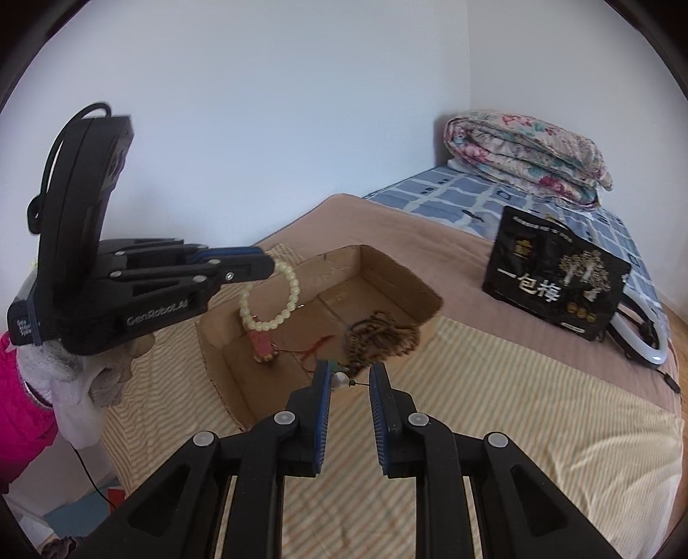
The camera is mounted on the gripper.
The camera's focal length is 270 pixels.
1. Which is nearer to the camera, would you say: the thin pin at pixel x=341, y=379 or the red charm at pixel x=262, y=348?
The thin pin is closer.
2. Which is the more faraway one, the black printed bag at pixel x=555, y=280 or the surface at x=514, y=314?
The more distant is the surface at x=514, y=314.
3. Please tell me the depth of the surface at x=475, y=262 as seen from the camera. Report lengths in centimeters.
The depth is 45.1 cm.
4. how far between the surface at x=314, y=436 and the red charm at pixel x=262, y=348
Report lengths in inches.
Just about 8.5 in.
